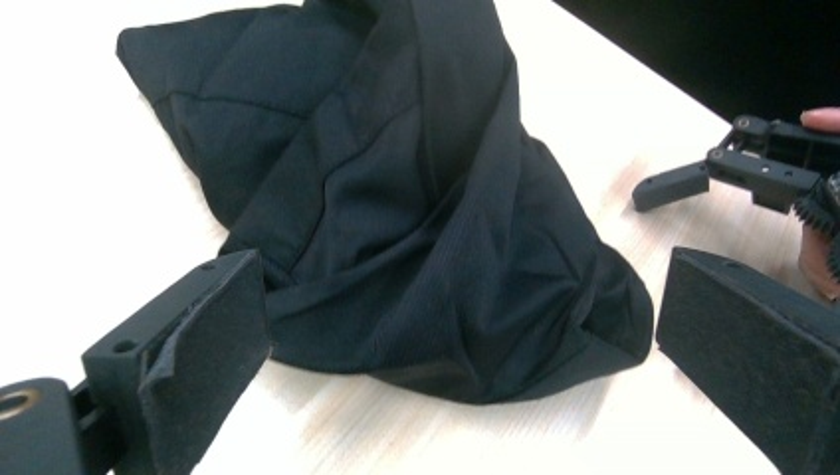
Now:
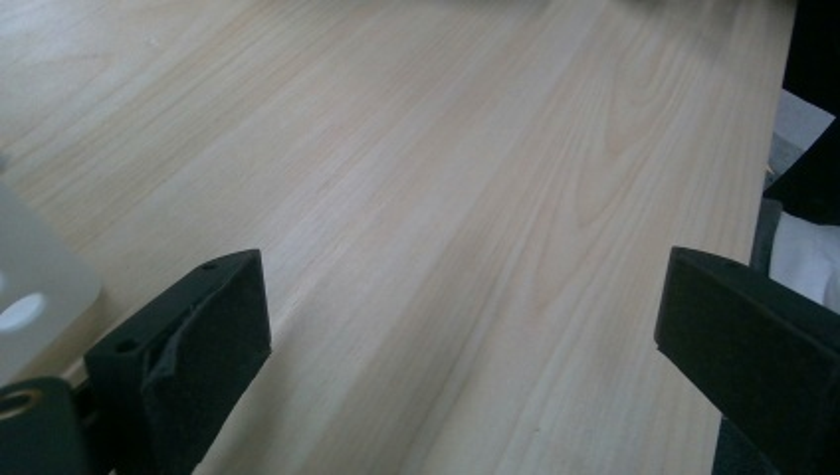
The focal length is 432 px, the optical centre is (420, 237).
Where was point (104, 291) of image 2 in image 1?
out of view
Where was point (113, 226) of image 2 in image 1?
out of view
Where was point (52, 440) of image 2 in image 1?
on the gripper
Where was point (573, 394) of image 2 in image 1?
out of view
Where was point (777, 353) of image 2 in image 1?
on the gripper
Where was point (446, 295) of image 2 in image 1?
out of view
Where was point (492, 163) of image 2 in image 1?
out of view
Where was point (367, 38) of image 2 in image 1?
out of view
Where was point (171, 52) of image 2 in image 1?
out of view
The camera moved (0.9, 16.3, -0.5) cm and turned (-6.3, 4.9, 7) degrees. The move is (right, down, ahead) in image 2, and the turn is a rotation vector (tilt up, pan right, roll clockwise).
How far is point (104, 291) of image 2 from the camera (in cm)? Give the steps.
In image 1: out of view, so can't triangulate
Depth ≈ 11.4 cm
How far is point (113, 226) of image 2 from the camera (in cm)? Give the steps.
In image 1: out of view, so can't triangulate
Depth ≈ 12.1 cm
